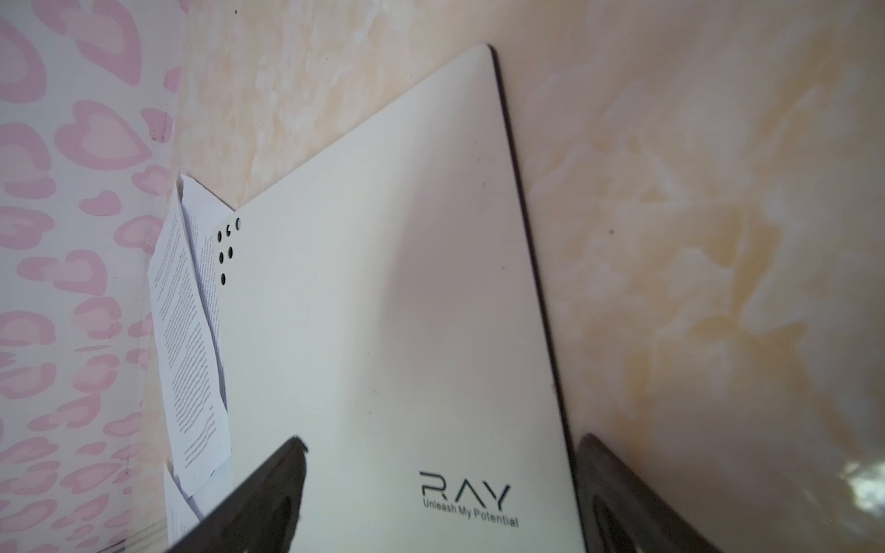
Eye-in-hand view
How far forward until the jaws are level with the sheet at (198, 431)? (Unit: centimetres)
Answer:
17.1
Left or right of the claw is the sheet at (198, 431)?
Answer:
left
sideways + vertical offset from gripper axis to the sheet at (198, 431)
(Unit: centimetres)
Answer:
left by 25.9 and down by 20.2
